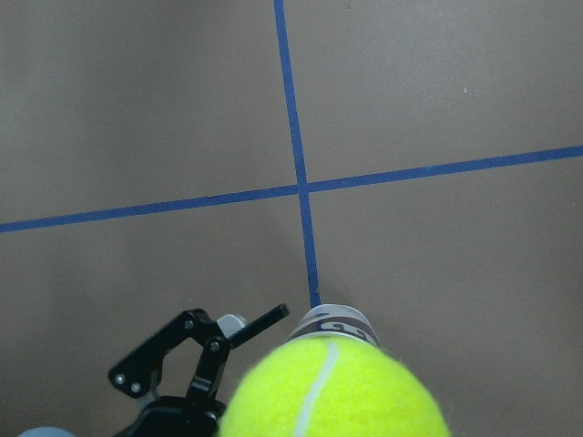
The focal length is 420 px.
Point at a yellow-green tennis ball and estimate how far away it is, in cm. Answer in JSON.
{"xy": [332, 386], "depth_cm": 12.7}
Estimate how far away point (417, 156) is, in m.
0.415
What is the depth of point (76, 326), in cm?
43.5
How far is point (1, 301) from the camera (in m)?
0.447
